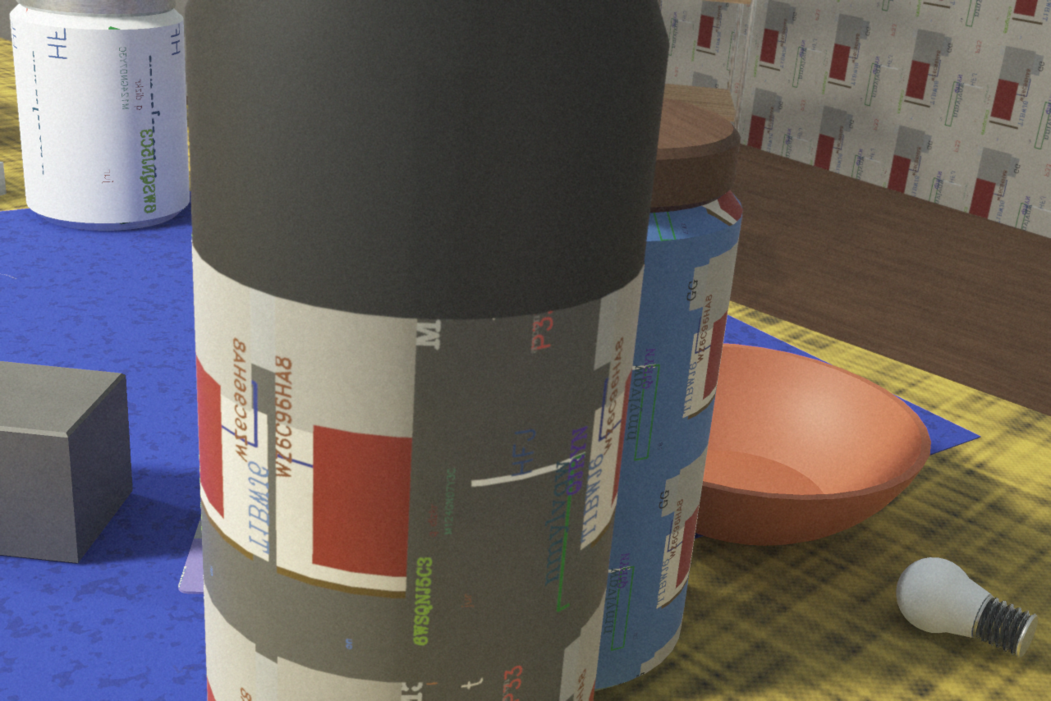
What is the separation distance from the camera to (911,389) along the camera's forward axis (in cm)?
54.3

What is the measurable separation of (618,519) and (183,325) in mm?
302

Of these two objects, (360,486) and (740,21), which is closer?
(360,486)

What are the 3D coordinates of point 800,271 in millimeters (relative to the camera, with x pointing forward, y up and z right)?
(2782, 179, 621)

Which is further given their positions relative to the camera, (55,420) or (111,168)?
(111,168)

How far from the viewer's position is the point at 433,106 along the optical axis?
0.164m

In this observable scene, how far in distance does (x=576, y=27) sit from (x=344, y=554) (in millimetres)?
87

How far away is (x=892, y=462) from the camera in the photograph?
425 millimetres

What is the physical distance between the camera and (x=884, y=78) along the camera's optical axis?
136.36 inches

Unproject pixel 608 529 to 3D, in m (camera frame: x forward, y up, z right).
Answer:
(0.218, -0.032, 0.015)

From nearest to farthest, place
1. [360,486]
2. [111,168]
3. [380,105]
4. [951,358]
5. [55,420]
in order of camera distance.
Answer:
[380,105] < [360,486] < [55,420] < [111,168] < [951,358]

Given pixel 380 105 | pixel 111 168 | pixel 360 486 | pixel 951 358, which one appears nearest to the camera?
pixel 380 105

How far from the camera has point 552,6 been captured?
0.547 ft

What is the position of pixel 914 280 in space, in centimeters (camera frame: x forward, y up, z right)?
(278.2, 15.8, 87.7)

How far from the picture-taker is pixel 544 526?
0.198 metres

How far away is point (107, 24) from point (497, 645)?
0.505m

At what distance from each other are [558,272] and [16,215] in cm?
56.8

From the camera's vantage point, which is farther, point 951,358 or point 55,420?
point 951,358

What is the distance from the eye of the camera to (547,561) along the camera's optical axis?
0.202 m

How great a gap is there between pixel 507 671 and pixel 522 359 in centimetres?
5.7

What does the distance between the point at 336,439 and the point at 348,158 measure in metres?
0.043

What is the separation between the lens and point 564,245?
17.9cm

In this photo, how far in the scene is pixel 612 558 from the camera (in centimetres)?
31.2
